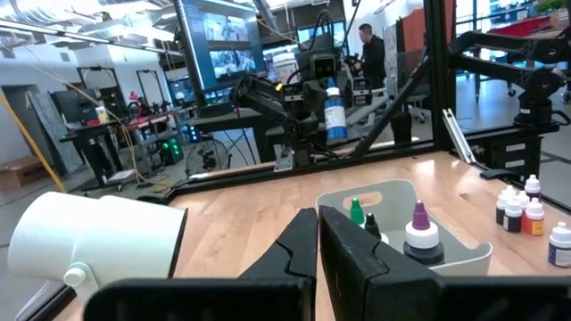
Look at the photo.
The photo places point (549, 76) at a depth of 26.5in.
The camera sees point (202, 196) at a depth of 30.0in.
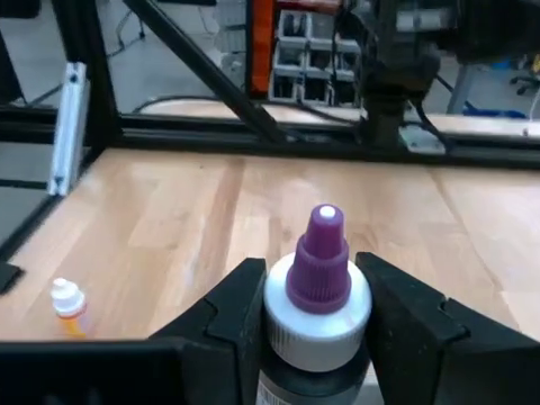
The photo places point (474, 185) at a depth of 17.3in.
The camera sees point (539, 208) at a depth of 16.0in.
